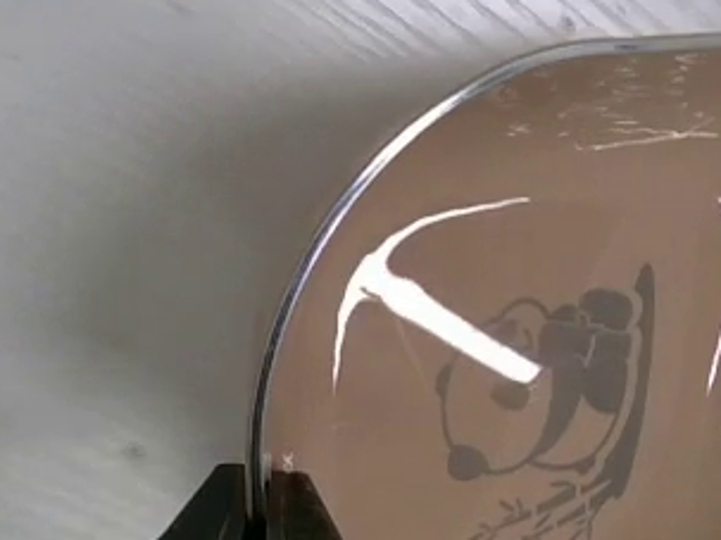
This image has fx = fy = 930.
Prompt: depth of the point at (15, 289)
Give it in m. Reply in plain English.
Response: Relative to the camera, the point at (15, 289) sits at a depth of 0.163 meters.

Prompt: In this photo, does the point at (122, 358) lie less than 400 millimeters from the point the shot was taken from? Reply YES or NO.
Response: YES

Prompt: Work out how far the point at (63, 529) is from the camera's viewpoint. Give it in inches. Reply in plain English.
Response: The point at (63, 529) has a depth from the camera of 6.9 inches.

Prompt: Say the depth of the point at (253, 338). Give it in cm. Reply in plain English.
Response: From the lens, the point at (253, 338) is about 18.0 centimeters away.

